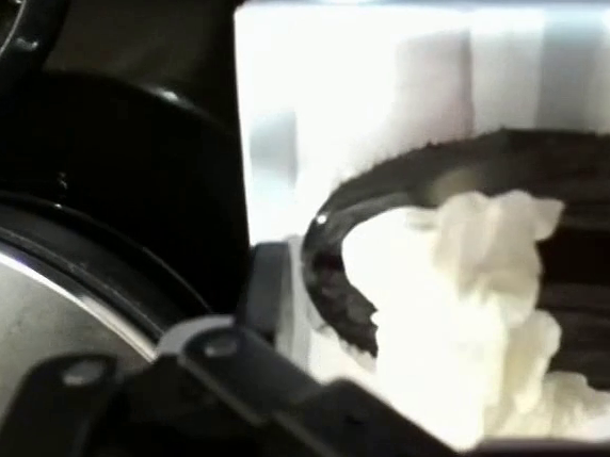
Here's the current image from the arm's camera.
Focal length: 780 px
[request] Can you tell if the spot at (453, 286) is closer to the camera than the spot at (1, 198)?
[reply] Yes.
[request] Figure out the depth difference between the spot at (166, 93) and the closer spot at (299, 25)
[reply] 0.166 metres.
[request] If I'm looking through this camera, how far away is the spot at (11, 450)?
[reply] 0.096 metres.
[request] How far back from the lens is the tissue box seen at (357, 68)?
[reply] 0.144 metres.
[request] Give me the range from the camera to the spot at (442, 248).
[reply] 0.143 metres.
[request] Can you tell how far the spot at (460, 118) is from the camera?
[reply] 0.146 metres.
